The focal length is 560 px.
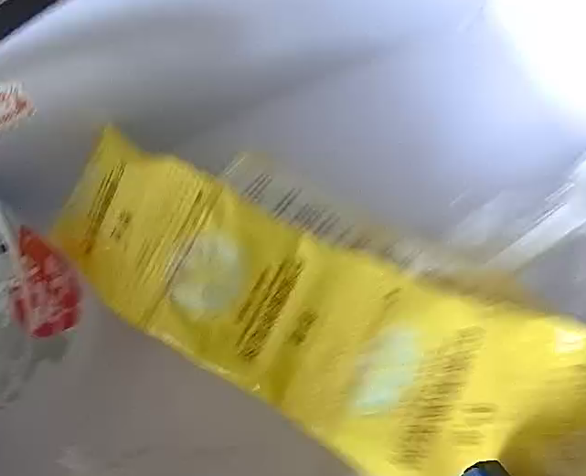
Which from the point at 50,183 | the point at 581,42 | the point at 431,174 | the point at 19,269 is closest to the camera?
the point at 581,42

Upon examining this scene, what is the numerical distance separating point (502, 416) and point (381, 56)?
17.9 cm

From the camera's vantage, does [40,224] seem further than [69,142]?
Yes

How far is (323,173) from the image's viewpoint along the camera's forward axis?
234mm

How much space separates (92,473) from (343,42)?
21.2 centimetres

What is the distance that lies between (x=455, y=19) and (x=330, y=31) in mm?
60

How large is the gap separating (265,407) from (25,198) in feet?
0.503

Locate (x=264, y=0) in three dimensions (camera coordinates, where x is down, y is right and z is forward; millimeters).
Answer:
(-91, -9, 201)

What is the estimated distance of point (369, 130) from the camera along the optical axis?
0.236 metres

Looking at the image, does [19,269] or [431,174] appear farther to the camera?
[431,174]

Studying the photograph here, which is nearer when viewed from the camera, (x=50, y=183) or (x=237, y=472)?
(x=237, y=472)

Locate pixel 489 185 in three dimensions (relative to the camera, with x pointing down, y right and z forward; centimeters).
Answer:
(-2.2, 7.7, 21.2)

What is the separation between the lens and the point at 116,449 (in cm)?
21.4

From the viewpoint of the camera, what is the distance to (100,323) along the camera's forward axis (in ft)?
0.783

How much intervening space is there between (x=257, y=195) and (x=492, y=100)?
0.109 metres

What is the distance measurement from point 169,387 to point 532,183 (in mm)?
167

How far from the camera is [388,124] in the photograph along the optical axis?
23.5 centimetres

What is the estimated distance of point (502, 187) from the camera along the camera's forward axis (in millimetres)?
211

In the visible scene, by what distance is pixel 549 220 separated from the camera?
20.0cm

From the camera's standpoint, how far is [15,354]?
0.651 ft

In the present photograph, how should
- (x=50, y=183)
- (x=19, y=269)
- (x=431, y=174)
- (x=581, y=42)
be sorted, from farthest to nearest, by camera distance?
(x=50, y=183), (x=431, y=174), (x=19, y=269), (x=581, y=42)

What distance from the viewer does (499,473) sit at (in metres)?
0.096

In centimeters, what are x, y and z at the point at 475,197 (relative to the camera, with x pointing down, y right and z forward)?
(-1.7, 7.1, 21.2)
